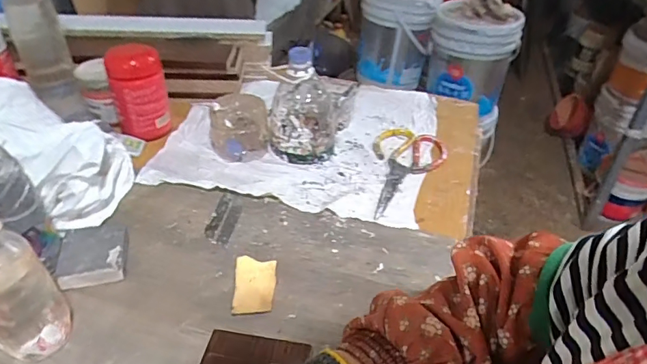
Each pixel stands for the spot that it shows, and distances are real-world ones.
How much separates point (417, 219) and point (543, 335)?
33.0cm

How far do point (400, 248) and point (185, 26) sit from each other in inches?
31.04

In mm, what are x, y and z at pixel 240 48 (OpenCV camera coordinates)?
(-181, -290, 1038)

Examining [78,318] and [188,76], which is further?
[188,76]

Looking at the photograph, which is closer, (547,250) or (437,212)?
(547,250)

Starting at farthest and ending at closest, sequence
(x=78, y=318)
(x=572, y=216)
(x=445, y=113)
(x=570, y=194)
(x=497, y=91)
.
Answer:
(x=570, y=194)
(x=572, y=216)
(x=497, y=91)
(x=445, y=113)
(x=78, y=318)

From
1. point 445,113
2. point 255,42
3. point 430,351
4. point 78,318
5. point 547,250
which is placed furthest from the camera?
point 255,42

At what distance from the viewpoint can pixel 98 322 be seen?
0.503 metres

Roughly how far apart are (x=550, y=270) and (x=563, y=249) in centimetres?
2.1

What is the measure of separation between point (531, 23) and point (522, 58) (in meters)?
0.118

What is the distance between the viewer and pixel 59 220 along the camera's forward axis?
0.604m

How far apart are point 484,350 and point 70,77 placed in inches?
32.58

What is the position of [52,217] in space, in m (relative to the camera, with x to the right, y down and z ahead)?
(-0.342, 0.045, 0.603)

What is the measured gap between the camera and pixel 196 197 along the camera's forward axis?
0.677m

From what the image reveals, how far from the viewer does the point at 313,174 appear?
0.727 metres

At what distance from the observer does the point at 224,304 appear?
20.64 inches

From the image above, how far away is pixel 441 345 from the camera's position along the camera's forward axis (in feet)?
1.030

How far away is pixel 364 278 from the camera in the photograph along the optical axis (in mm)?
554

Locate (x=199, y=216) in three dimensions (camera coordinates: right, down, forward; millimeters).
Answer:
(-166, 46, 642)

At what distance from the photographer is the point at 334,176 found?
71.9 cm

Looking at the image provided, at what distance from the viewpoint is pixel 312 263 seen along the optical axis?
57.4 cm

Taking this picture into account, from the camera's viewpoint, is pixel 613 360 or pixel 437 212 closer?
pixel 613 360

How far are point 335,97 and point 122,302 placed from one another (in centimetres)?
46.1
